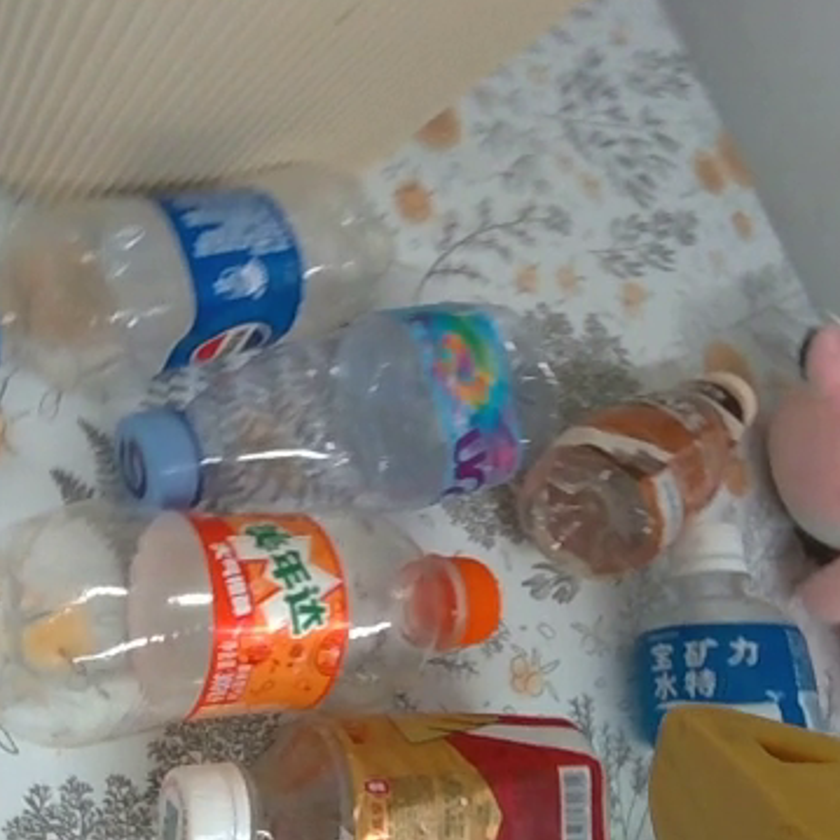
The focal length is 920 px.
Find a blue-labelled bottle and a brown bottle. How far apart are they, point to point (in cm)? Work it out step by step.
Blue-labelled bottle: at (714, 646), depth ≈ 34.4 cm
Brown bottle: at (621, 483), depth ≈ 33.0 cm
Gap across the image ≈ 7.5 cm
Depth gap = 34.4 - 33.0 = 1.4 cm
Total distance = sqrt(gap across the image^2 + depth gap^2) = sqrt(7.5^2 + 1.4^2) = 7.6 cm
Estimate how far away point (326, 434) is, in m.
0.307
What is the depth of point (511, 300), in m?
0.422
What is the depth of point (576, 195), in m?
0.476
